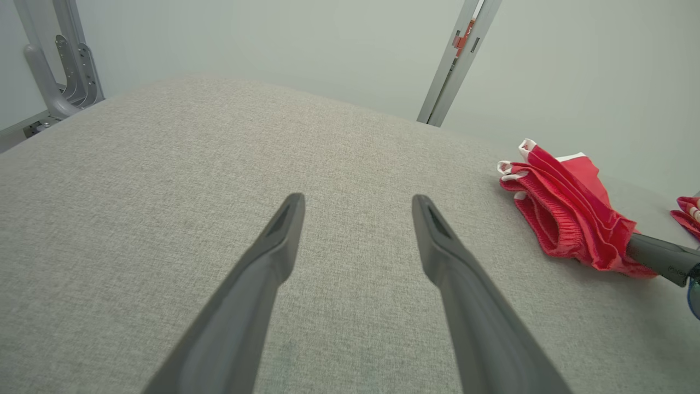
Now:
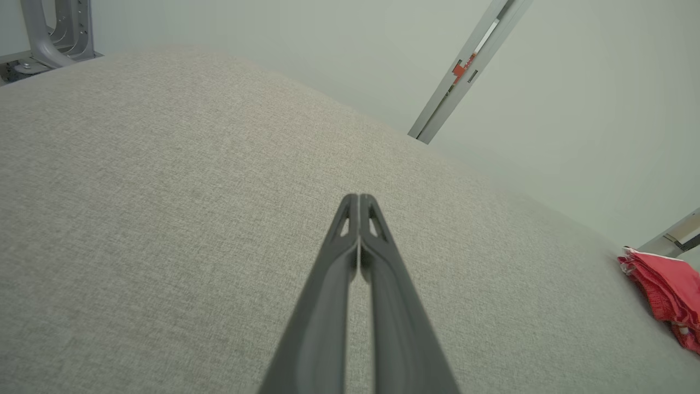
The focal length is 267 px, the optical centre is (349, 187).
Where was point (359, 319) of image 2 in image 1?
[373, 333]
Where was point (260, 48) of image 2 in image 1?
[254, 63]
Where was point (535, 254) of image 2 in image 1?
hidden
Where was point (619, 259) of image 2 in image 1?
[673, 214]
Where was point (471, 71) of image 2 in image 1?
[472, 39]
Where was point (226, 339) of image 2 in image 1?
hidden
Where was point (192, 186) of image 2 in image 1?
[185, 217]
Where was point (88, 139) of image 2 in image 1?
[82, 188]
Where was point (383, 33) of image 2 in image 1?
[372, 20]
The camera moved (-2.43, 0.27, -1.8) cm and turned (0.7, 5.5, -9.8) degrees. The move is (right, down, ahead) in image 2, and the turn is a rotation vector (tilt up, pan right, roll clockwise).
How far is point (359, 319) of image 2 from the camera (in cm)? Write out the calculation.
Match in image 1: (373, 333)
Lens distortion: small
Corrected for the turn = (373, 333) rotated by (-0.7, -5.5, 9.8) degrees = (322, 337)
Parallax in x = 322 - 359 = -37 px
Pixels from centre = 322 - 349 = -27 px
Depth = (focal length × move right - pixels from centre × move ahead) / parallax = (267 × (-2.43) - (-27) × (-1.8)) / (-37) = (-648.81 - 48.6) / (-37) = -697.41 / (-37) = 18.8 cm
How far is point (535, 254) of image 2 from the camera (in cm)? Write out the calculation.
Match in image 1: hidden, so can't triangulate
Estimated depth ≈ 34.7 cm
